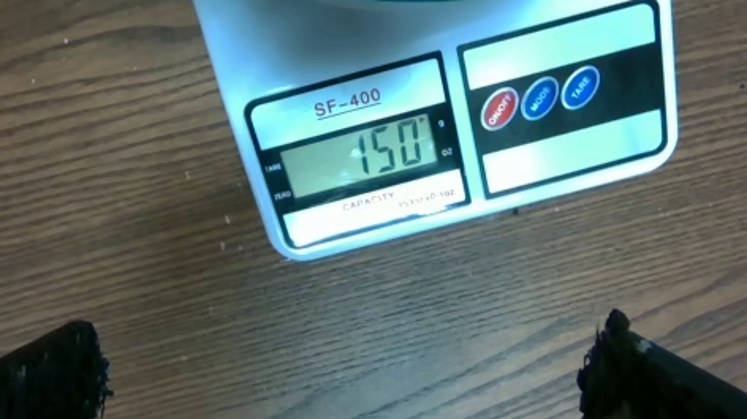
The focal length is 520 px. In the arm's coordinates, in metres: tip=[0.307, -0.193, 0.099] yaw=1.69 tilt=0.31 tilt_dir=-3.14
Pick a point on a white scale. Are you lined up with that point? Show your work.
White scale: at (426, 114)
Going straight down, the gripper lands at: (345, 225)
Offset right in the picture ≈ 0.027 m
Offset up in the picture ≈ 0.041 m
Picture right, in the arm's axes = (cos(yaw), sin(yaw)) = (cos(1.69), sin(1.69)) = (-0.119, 0.993)
Picture up, in the arm's axes = (-sin(yaw), cos(yaw)) = (-0.993, -0.119)
Move = offset right × picture right + offset up × picture up = 0.027 × (-0.119, 0.993) + 0.041 × (-0.993, -0.119) = (-0.044, 0.022) m
New position = tip + move = (0.307, -0.193) + (-0.044, 0.022) = (0.263, -0.171) m
Distance to move = √((-0.044)² + 0.022²) = 0.049 m
Lined up (within 0.02 m)? 0.049 ≥ 0.02, so no
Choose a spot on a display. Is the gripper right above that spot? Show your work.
Display: at (374, 152)
Going straight down, the gripper lands at: (345, 225)
Offset right in the picture ≈ 0.009 m
Offset up in the picture ≈ 0.027 m
Picture right, in the arm's axes = (cos(yaw), sin(yaw)) = (cos(1.69), sin(1.69)) = (-0.119, 0.993)
Picture up, in the arm's axes = (-sin(yaw), cos(yaw)) = (-0.993, -0.119)
Move = offset right × picture right + offset up × picture up = 0.009 × (-0.119, 0.993) + 0.027 × (-0.993, -0.119) = (-0.028, 0.006) m
New position = tip + move = (0.307, -0.193) + (-0.028, 0.006) = (0.279, -0.187) m
Distance to move = √((-0.028)² + 0.006²) = 0.029 m
Lined up (within 0.02 m)? 0.029 ≥ 0.02, so no
